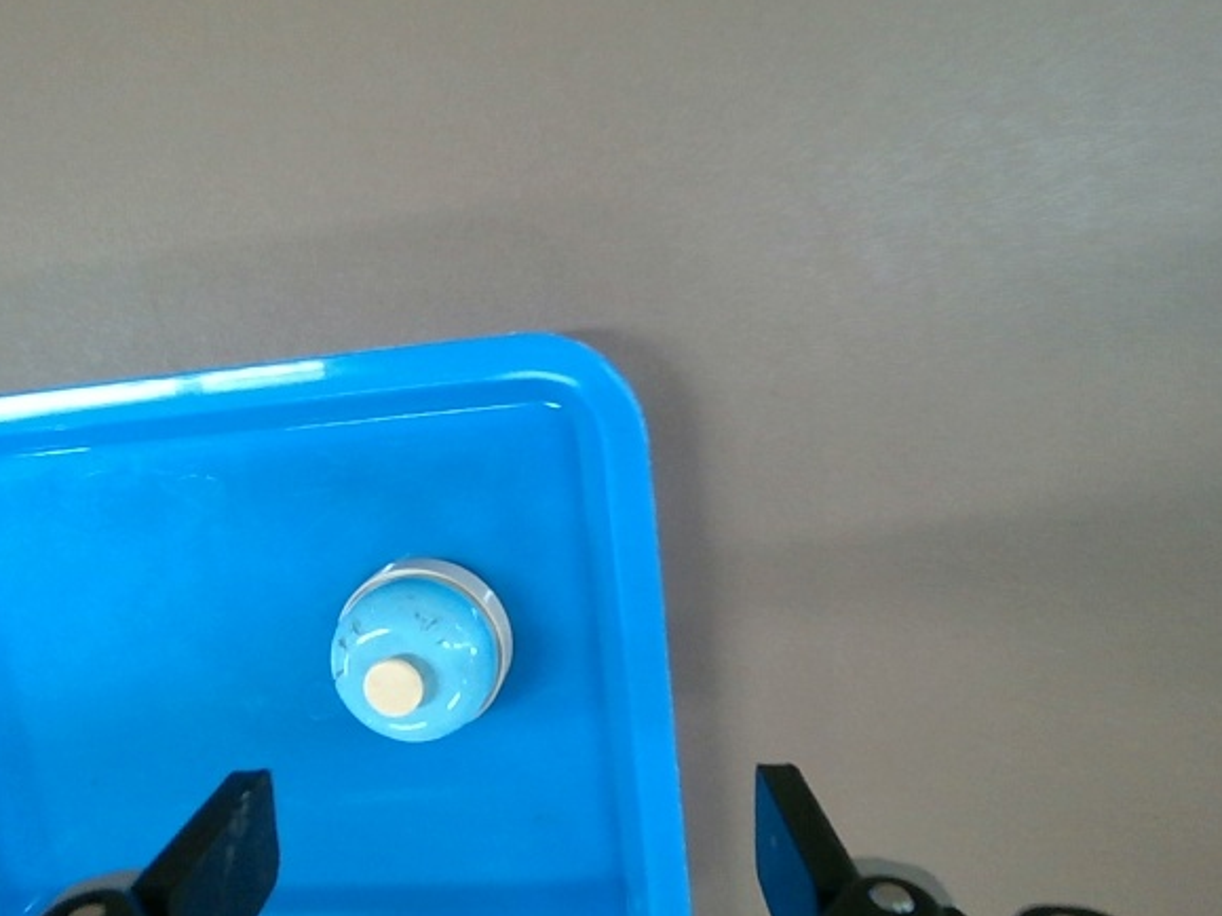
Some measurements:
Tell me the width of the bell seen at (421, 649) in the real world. ~63 millimetres
